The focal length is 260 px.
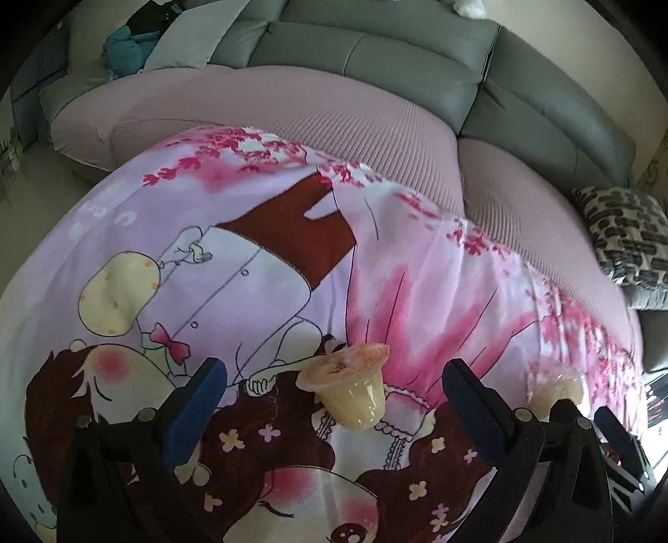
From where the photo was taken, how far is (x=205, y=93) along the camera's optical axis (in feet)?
1.217

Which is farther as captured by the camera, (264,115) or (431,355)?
(264,115)

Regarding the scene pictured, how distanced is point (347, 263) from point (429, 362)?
0.285 ft

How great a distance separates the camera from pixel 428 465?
11.9cm

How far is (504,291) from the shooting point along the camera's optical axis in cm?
20.7

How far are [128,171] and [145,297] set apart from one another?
16.9cm

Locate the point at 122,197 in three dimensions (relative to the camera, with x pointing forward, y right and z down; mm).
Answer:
(162, -188, -80)

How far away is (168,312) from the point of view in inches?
4.92

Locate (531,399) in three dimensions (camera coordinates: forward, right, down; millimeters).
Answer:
(154, 169, 95)

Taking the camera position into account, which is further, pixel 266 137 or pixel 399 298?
pixel 266 137

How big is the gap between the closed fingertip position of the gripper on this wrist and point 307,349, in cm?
1.7

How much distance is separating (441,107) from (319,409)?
847 millimetres

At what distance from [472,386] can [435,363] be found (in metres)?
0.078

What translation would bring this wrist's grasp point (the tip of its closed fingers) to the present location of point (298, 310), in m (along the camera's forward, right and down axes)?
(0.019, -0.020, -0.021)

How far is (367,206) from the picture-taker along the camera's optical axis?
22.1 cm

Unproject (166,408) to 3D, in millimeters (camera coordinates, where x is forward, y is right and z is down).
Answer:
(65, -55, 40)

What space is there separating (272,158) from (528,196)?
491mm

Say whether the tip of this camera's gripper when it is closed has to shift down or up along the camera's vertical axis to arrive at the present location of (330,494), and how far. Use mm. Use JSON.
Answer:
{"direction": "down", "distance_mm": 74}

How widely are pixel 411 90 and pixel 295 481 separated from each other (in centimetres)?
88.0

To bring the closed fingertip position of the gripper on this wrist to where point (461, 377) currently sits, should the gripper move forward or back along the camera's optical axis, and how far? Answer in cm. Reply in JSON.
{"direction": "back", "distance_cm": 4.2}

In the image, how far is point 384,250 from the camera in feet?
0.623

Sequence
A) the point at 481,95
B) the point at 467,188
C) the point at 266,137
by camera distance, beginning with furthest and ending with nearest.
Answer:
the point at 481,95, the point at 467,188, the point at 266,137

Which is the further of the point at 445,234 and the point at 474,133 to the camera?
the point at 474,133

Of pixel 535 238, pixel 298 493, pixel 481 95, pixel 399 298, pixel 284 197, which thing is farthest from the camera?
pixel 481 95

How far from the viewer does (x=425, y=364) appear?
0.507 feet

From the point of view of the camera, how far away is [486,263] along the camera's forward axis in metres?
0.219

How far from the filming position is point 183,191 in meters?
0.179
